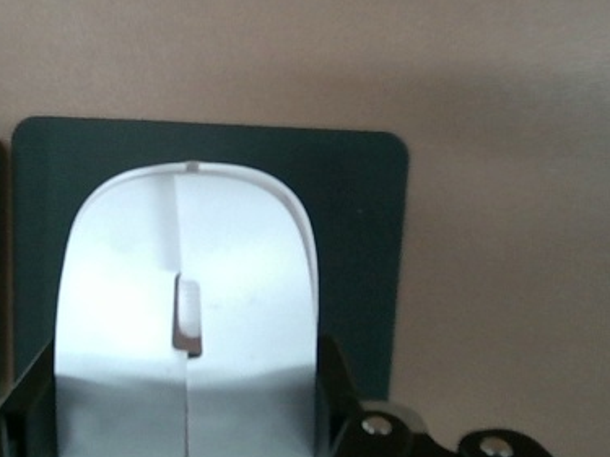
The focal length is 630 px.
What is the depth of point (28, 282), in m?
0.27
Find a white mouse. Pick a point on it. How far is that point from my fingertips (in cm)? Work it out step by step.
Where the fingertips would meet: at (191, 388), depth ≈ 16.4 cm
White mouse: at (184, 345), depth ≈ 12.8 cm
Forward = object depth − fingertip depth = 12.8 − 16.4 = -3.6 cm
Right of the fingertips ≈ 0.1 cm
Down from the fingertips ≈ -2.2 cm
Straight-line distance = √(forward² + right² + down²) = √((-3.6)² + 0.1² + (-2.2)²) = 4.2 cm
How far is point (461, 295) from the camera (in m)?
0.26
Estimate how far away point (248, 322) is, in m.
0.13
